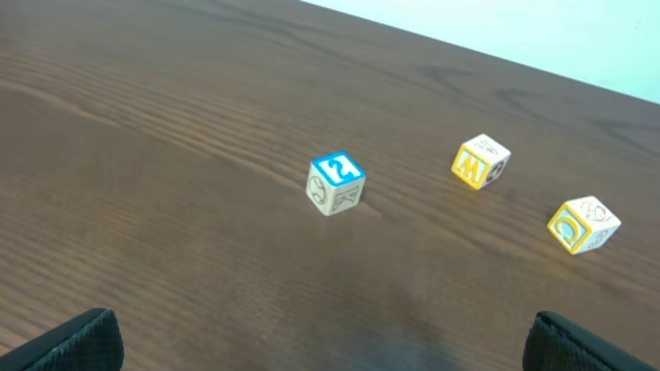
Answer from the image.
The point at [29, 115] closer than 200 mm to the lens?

no

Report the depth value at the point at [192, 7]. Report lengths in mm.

528 mm.

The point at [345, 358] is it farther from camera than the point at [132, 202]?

no

